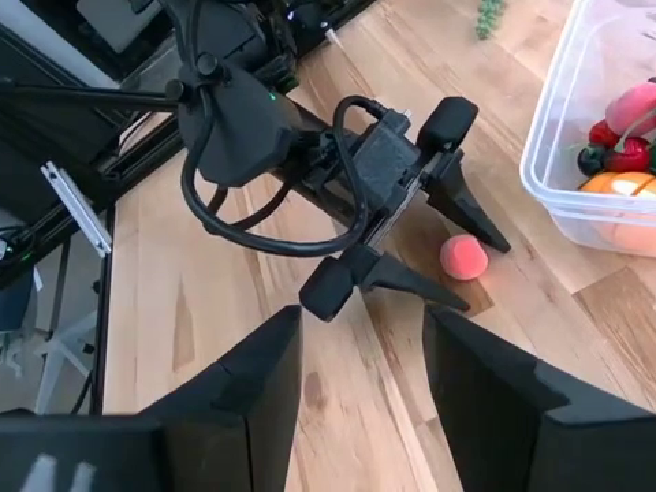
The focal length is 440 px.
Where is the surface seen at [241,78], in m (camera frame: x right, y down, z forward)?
(-0.046, -0.089, 0.236)

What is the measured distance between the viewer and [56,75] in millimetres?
3066

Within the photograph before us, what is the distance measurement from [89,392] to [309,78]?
464 millimetres

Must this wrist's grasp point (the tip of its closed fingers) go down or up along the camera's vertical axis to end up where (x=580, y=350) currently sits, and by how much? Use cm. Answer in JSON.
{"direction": "down", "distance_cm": 4.5}

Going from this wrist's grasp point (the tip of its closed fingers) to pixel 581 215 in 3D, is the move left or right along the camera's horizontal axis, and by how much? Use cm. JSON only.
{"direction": "right", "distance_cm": 12.8}

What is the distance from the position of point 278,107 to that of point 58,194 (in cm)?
56.4

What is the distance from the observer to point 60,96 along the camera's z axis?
56.4cm

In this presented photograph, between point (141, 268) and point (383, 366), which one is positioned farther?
point (141, 268)

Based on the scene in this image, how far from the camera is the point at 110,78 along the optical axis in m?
3.44

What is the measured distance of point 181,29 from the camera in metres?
0.25

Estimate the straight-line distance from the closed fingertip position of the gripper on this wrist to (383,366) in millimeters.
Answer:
237

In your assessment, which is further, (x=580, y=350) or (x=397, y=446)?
(x=397, y=446)

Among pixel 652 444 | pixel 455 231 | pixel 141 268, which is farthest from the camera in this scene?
pixel 141 268

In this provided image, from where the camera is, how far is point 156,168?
0.69 metres

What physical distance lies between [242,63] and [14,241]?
0.73m

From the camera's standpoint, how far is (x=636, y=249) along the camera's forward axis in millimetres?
270

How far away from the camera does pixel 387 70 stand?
1.659ft

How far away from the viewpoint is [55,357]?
1.90 metres

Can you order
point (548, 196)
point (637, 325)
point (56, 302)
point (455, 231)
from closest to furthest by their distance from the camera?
point (548, 196) < point (637, 325) < point (455, 231) < point (56, 302)

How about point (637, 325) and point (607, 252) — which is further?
point (607, 252)

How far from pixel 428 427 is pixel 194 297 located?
0.29 meters

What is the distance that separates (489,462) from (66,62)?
3855 mm

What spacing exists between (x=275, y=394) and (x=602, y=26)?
13.82 inches

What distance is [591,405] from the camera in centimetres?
6.0

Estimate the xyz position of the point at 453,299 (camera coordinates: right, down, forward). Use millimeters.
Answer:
(86, 37, 305)

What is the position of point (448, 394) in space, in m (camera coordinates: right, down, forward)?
(0.024, 0.030, 0.089)

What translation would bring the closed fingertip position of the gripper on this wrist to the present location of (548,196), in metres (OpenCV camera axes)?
(0.108, -0.046, 0.130)
